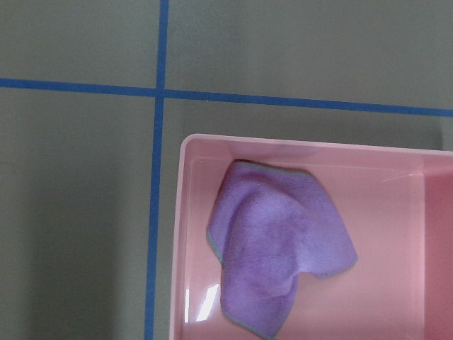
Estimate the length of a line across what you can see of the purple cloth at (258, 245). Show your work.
True size ≈ 15.8 cm
Opposite edges: (220, 280), (322, 187)
Size in pixels = √((322 - 220)² + (280 - 187)²) = 138 px
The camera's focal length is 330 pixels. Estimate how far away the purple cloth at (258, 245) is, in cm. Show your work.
Depth = focal length × true size / size in pixels = 330 × 15.8 / 138 = 37.8 cm
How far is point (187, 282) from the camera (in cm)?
36.8
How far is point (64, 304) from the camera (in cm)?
35.2
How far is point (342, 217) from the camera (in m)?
0.399
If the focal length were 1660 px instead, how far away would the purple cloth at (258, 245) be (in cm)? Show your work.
Depth = focal length × true size / size in pixels = 1660 × 15.8 / 138 = 190.1 cm
